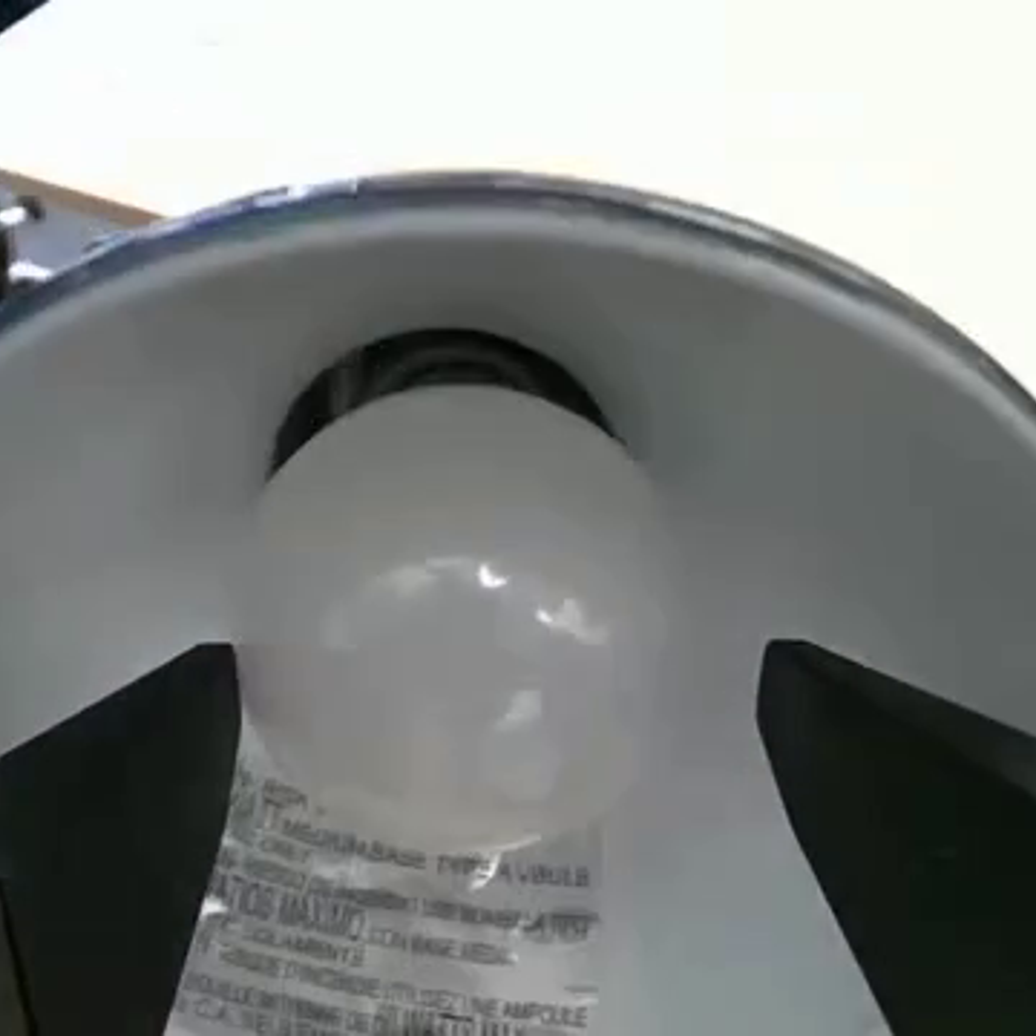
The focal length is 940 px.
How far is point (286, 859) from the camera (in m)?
0.130
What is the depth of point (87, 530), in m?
0.117
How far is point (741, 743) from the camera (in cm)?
12.8
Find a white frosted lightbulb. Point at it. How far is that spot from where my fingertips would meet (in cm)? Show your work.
Where the fingertips would meet: at (508, 682), depth ≈ 10.9 cm
White frosted lightbulb: at (461, 663), depth ≈ 12.0 cm
Forward = object depth - fingertip depth = 12.0 - 10.9 = 1.1 cm
Right of the fingertips ≈ -0.5 cm
Down from the fingertips ≈ -0.1 cm
Straight-line distance = sqrt(forward^2 + right^2 + down^2) = sqrt(1.1^2 + (-0.5)^2 + (-0.1)^2) = 1.2 cm
